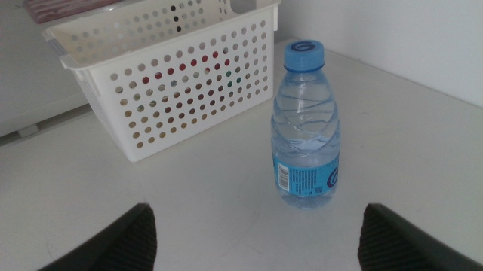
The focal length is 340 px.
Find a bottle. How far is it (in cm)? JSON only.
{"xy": [306, 124], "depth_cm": 27.8}
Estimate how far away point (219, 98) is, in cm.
46.1
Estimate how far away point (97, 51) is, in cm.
49.8
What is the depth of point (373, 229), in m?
0.107
